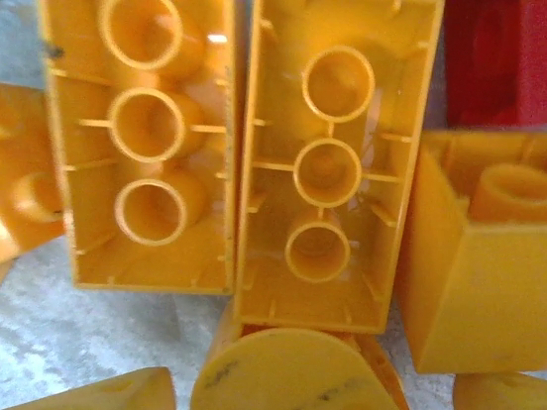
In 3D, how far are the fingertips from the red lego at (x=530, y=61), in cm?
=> 7.9cm
